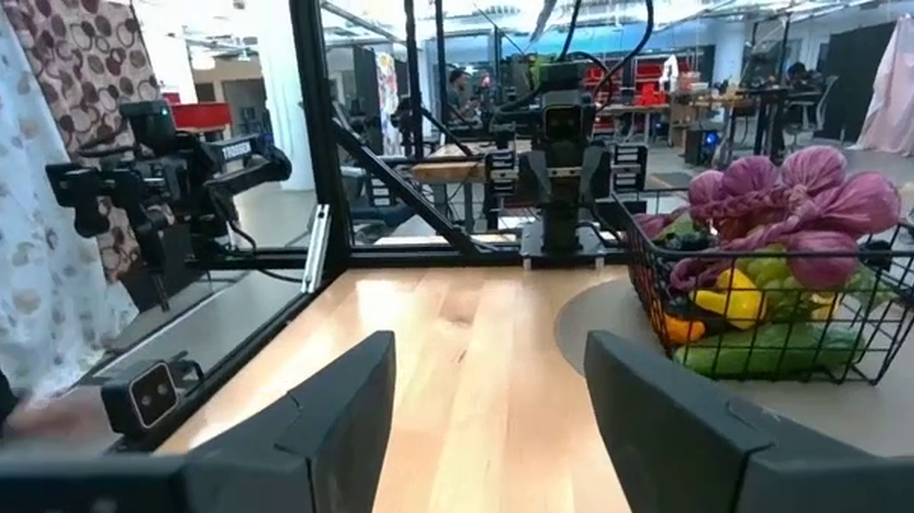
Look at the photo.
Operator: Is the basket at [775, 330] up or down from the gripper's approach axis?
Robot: Down.
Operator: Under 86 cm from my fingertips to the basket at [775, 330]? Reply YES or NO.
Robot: YES.
